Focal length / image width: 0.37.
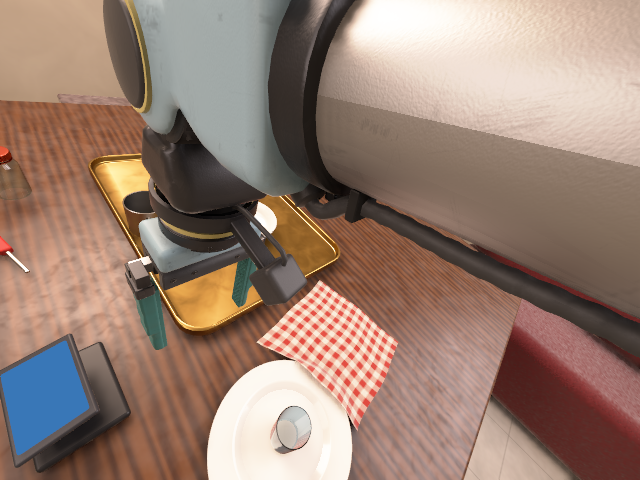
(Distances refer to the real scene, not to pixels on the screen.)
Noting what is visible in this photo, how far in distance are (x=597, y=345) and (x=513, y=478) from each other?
88.2 centimetres

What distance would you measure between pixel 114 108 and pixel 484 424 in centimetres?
241.2

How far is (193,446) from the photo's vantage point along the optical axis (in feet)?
1.377

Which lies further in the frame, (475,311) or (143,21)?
(475,311)

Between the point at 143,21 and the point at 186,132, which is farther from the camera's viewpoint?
the point at 186,132

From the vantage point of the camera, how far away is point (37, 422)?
332mm

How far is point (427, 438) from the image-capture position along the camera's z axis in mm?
546

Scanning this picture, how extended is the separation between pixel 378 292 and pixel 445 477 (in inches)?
17.17

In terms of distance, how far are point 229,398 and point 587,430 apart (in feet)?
5.811

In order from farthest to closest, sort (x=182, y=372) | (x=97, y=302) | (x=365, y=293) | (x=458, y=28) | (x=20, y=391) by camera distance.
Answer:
(x=365, y=293) > (x=97, y=302) > (x=182, y=372) > (x=20, y=391) > (x=458, y=28)

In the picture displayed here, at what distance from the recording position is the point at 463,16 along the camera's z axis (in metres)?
0.040

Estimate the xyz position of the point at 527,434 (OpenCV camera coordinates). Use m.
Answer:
(1.189, 1.115, 1.447)

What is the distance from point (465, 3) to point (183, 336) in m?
0.631

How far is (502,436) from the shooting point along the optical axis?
1.390 meters

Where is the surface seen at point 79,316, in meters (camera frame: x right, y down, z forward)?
(-0.474, 0.151, 0.498)

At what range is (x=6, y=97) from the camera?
174.6cm

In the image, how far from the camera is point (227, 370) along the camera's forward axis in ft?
1.688

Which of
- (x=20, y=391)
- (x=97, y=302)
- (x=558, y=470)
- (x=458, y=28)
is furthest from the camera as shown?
(x=558, y=470)

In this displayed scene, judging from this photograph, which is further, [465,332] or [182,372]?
[465,332]

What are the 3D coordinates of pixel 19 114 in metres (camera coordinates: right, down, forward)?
(-1.015, -0.424, 0.853)

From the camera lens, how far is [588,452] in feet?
4.112

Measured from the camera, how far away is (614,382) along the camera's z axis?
127.6cm

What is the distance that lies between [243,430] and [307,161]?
1.784 feet
